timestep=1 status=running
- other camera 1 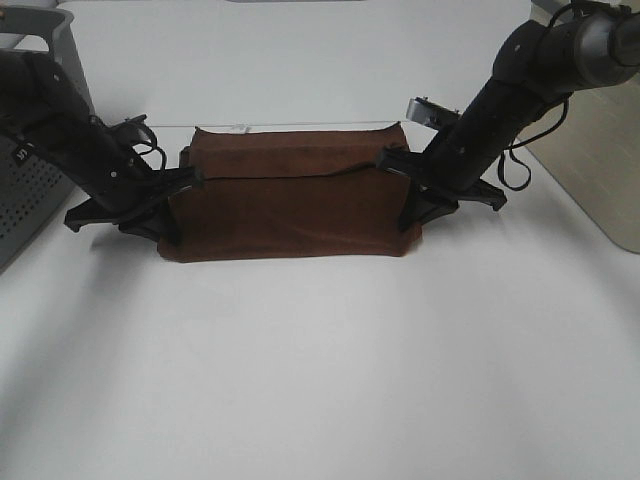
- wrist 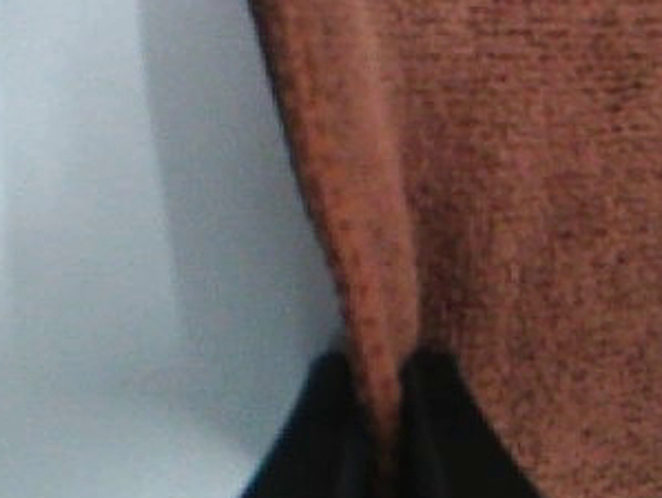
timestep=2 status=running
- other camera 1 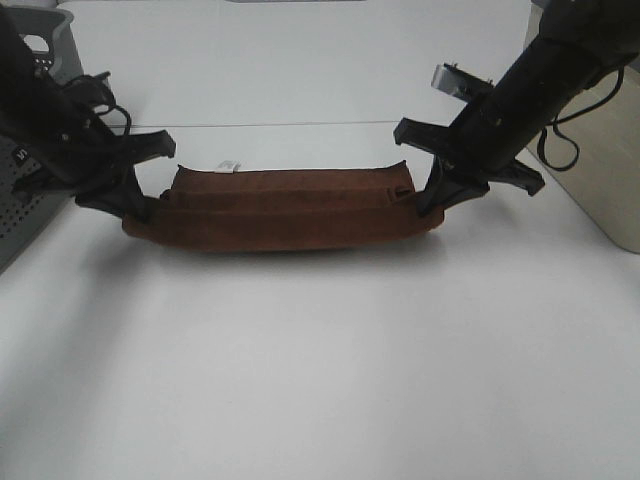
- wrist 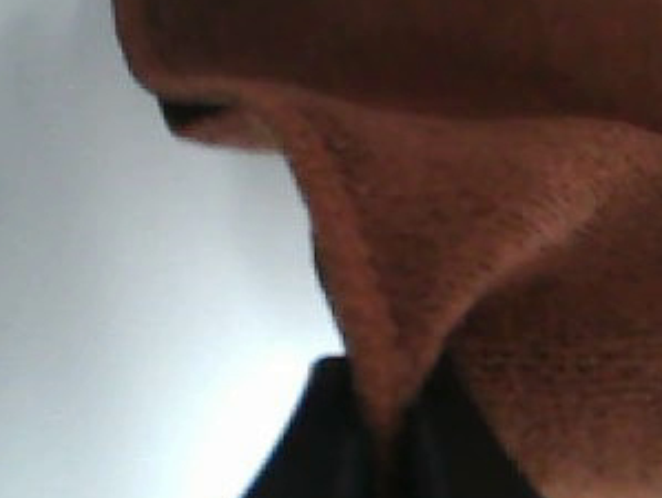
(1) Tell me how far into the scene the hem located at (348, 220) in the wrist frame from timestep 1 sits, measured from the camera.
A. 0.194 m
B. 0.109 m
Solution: B.
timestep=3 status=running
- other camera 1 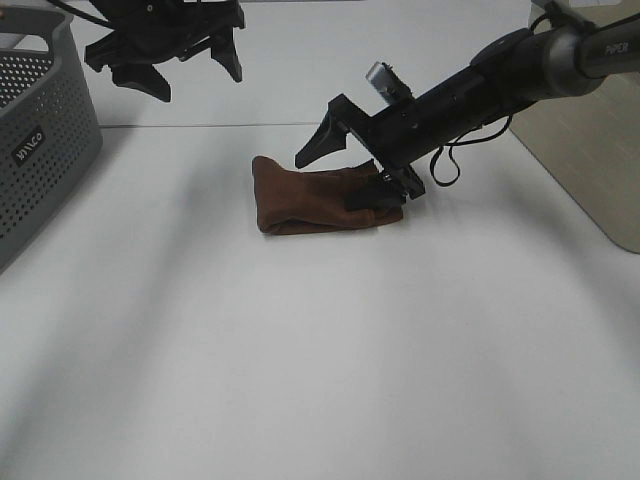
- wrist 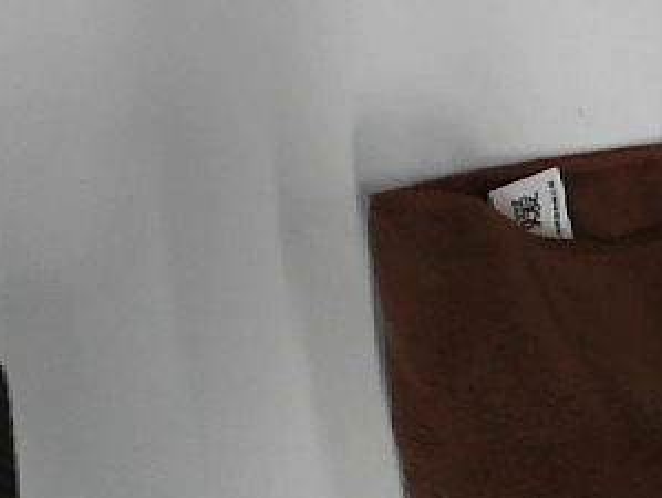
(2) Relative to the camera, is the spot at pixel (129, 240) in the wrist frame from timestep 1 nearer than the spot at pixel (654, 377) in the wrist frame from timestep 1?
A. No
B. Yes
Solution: B.
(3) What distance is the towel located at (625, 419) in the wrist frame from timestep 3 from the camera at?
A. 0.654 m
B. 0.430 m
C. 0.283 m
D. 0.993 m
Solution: C.
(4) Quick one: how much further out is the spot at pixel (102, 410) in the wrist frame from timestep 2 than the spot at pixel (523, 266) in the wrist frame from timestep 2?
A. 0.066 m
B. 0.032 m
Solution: A.
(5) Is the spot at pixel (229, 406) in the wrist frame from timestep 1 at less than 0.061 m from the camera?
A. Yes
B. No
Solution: B.
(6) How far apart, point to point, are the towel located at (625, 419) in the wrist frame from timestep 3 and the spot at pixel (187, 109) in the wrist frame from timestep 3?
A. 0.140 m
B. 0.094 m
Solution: A.
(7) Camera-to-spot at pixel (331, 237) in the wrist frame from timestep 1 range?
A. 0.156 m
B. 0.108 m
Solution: B.
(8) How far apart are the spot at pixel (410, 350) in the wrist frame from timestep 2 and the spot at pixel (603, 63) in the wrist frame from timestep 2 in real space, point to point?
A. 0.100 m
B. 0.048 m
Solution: A.
